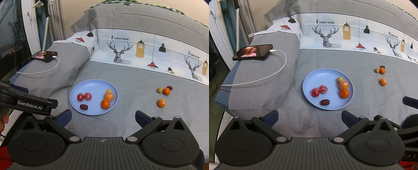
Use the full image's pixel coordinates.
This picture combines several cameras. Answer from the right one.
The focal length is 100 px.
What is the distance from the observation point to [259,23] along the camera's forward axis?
2.445 feet

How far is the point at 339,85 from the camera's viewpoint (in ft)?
1.235

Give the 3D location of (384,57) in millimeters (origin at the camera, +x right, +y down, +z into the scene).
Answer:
(542, -217, 530)

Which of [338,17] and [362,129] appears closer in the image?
[362,129]

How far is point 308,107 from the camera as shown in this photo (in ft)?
1.094

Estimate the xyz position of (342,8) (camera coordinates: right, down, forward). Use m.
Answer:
(0.222, -0.551, 0.482)

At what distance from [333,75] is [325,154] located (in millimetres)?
397

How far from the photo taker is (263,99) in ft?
0.704

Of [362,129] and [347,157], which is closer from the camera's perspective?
[347,157]

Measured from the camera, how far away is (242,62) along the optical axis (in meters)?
0.261

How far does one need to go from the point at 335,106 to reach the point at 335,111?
0.020m

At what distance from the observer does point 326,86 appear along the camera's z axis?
393 mm

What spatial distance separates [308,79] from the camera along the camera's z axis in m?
0.403

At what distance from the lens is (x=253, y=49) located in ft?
0.948

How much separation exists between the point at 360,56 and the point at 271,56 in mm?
511

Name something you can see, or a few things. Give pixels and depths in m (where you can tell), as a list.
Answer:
- dark date (324, 102): 0.331 m
- blue plate (313, 79): 0.410 m
- bed (365, 91): 0.373 m
- phone (252, 52): 0.280 m
- white cable (282, 68)
- pillow (261, 73): 0.250 m

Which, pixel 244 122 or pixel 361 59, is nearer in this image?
pixel 244 122

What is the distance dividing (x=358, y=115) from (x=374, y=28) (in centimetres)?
68.4
